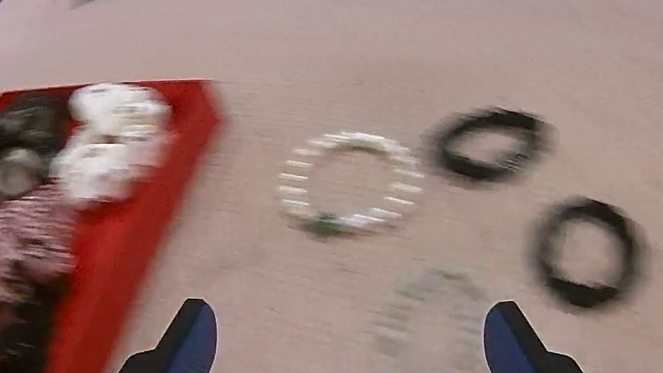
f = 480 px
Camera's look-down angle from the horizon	51 degrees
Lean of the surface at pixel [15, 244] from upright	83 degrees
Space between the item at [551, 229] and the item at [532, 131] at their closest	28 mm
